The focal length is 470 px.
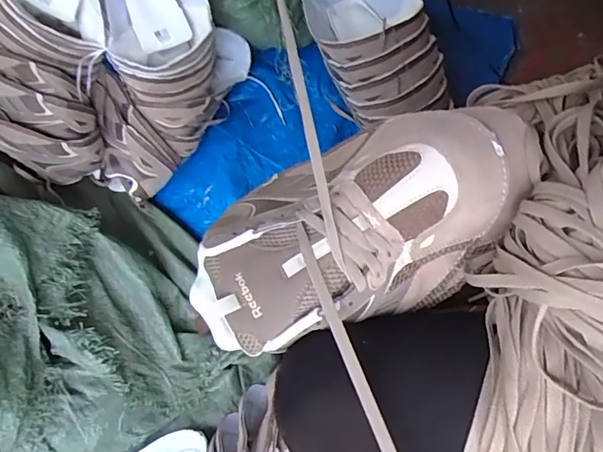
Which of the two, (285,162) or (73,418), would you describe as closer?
(73,418)

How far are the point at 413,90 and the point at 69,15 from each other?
574 millimetres

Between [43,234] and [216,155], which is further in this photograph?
[216,155]

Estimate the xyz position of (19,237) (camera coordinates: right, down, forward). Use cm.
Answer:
(-40.1, 1.7, 66.6)

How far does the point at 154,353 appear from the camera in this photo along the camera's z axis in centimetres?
79.0

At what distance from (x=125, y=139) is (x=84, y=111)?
7.7cm

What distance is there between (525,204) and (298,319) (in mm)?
161

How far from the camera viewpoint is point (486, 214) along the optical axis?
11.84 inches

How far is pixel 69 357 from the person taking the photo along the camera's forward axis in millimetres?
686

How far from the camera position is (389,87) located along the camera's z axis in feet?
2.42

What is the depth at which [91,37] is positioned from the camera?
0.77 metres

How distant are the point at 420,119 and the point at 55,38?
2.229ft

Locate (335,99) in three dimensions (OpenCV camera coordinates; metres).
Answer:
(0.067, -0.251, 0.927)

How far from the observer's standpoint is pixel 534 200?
0.28m

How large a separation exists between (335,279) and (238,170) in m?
0.62

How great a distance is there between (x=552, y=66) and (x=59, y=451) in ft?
3.51

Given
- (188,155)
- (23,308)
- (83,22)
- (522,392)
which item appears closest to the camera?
(522,392)

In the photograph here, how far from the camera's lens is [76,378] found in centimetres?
69.8

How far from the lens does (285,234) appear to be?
0.33 meters

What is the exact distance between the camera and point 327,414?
382 millimetres

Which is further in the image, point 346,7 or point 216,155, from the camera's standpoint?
point 216,155

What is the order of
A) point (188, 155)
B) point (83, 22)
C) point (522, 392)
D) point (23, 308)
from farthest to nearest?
point (188, 155)
point (83, 22)
point (23, 308)
point (522, 392)

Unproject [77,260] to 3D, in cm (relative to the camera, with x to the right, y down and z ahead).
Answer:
(-35.1, 5.4, 73.5)
